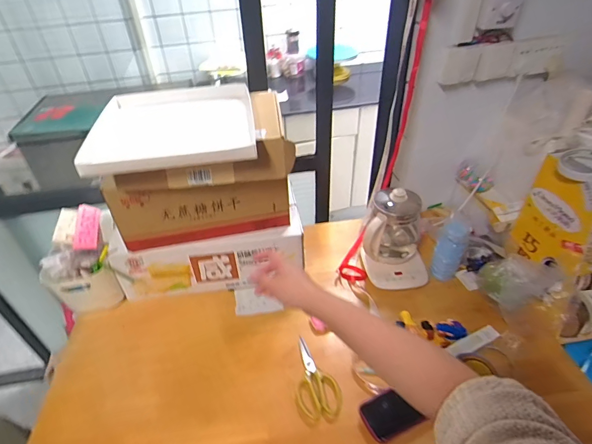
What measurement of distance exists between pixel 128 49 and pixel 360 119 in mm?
1338

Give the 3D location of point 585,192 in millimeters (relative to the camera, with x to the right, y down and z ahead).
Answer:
(602, -60, 779)

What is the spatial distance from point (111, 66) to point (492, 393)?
2326 millimetres

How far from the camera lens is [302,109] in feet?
7.34

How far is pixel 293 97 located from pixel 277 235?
1548mm

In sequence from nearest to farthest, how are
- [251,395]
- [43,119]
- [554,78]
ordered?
[251,395] < [554,78] < [43,119]

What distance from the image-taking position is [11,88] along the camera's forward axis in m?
1.99

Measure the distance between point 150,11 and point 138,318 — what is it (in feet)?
5.66

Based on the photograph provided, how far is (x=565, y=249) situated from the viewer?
0.84m

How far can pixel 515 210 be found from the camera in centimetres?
98.0

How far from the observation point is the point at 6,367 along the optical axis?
164.5 cm

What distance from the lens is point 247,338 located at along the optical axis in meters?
0.89

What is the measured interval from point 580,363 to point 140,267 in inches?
46.20

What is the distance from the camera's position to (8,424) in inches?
39.42

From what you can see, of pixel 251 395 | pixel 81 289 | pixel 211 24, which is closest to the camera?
pixel 251 395

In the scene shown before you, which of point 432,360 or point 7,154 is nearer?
point 432,360

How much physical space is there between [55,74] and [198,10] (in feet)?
2.85

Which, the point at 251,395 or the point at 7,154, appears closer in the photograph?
the point at 251,395

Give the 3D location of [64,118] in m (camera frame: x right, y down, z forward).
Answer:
(-1.167, -0.521, 1.785)

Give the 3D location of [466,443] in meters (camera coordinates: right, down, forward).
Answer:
(0.155, 0.203, 0.338)

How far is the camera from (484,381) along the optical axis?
0.38 m

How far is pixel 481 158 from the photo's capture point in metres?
1.10
